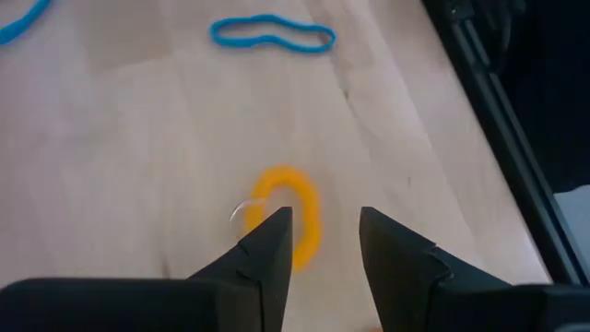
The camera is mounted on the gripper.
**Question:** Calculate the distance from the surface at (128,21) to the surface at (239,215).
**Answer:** Around 5.3 inches

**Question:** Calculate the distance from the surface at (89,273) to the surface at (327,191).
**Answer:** Around 5.3 inches

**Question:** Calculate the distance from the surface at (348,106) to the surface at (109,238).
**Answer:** Around 6.3 inches

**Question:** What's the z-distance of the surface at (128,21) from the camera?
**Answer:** Around 7.0 inches

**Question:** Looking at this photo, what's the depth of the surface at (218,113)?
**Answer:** Around 7.0 inches

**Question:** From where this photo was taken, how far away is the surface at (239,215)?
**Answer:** Around 6.7 inches

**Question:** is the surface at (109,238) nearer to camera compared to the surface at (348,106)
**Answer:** Yes

